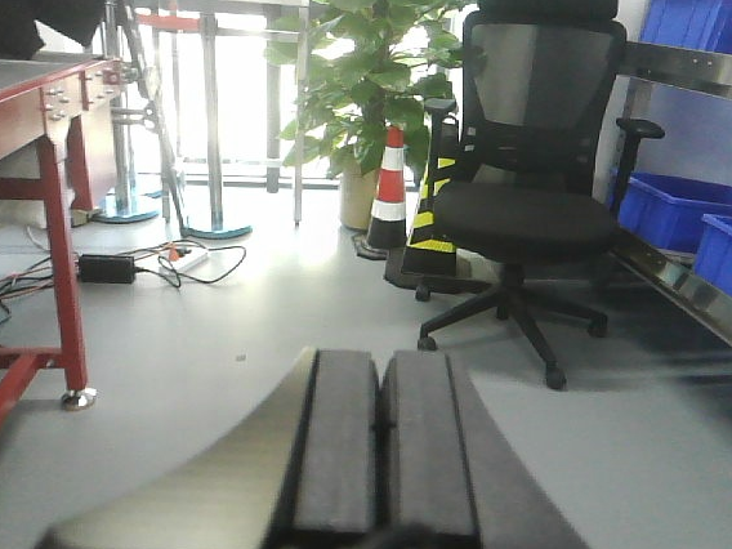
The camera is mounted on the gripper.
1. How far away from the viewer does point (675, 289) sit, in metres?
1.72 m
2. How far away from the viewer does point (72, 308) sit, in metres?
1.50 m
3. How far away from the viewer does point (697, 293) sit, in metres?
1.65 m
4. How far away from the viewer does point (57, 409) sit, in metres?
1.57 m
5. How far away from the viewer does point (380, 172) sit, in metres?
2.52 m
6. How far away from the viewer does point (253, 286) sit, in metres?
2.27 m
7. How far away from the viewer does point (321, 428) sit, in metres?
0.09 m
